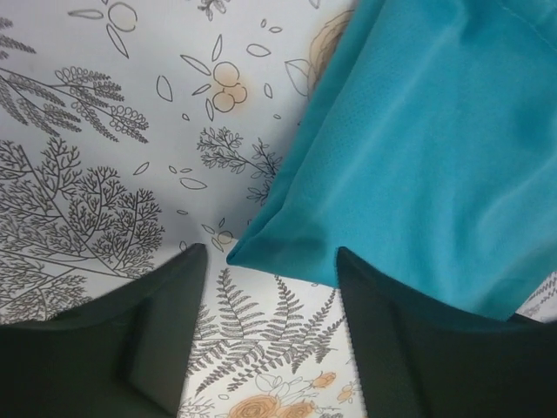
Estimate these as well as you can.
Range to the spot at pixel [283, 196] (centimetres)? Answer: From the viewpoint of this photo, the spot at pixel [283, 196] is 14.5 centimetres away.
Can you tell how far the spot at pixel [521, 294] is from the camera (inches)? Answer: Along the camera's viewing axis, the spot at pixel [521, 294] is 9.6 inches out.
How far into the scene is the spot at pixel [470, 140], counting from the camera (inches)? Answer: The spot at pixel [470, 140] appears at a camera distance of 6.4 inches.
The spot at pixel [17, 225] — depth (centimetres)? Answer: In camera coordinates, the spot at pixel [17, 225] has a depth of 12.7 centimetres.
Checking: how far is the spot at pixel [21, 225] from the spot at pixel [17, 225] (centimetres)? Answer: In the real scene, the spot at pixel [21, 225] and the spot at pixel [17, 225] are separated by 0.1 centimetres, point to point.
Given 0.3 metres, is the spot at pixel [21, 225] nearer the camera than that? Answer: Yes.
